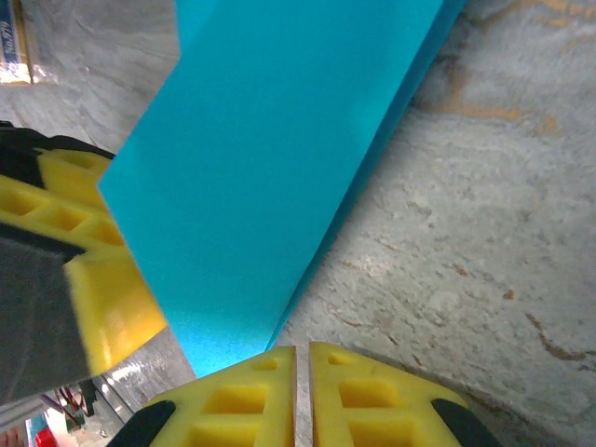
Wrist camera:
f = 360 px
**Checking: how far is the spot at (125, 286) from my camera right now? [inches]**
3.6in.

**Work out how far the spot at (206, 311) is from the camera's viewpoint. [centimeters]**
9.9cm.

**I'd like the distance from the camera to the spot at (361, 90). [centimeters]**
7.0cm.

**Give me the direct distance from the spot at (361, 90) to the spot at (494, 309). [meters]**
0.050m.

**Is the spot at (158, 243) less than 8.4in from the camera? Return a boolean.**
True

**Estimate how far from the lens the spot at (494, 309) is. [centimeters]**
7.0cm.

